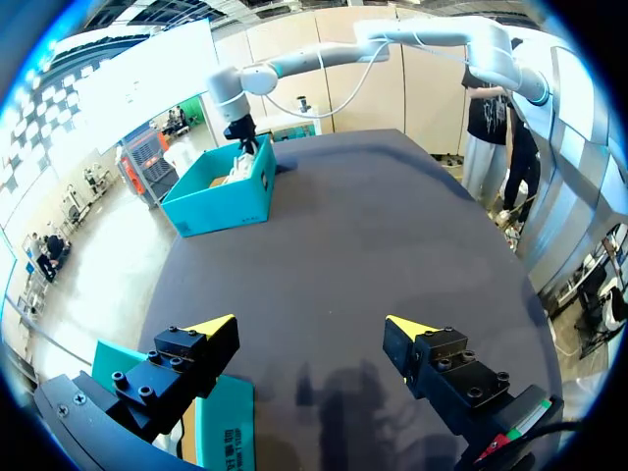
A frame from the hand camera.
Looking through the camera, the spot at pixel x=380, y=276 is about 39.1 cm away.
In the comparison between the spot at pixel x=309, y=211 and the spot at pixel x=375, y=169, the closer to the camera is the spot at pixel x=309, y=211.
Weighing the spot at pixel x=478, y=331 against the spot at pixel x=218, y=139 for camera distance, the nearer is the spot at pixel x=478, y=331.
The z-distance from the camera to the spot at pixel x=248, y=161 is 62.2 cm.
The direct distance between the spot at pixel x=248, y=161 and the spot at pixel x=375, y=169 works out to 43.2 cm.
